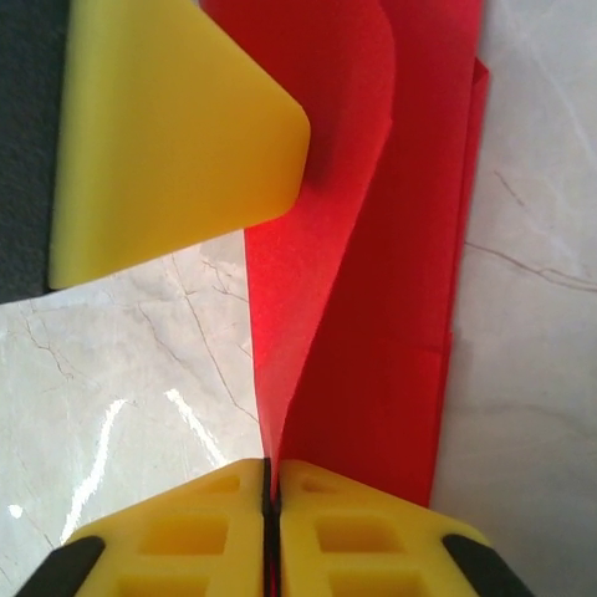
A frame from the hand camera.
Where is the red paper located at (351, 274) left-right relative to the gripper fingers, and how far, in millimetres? Right 14 millimetres.
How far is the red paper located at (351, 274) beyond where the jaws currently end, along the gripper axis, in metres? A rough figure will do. Roughly 0.01 metres.
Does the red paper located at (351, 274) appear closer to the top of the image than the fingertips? Yes.
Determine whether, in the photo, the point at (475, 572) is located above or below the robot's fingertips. Below.
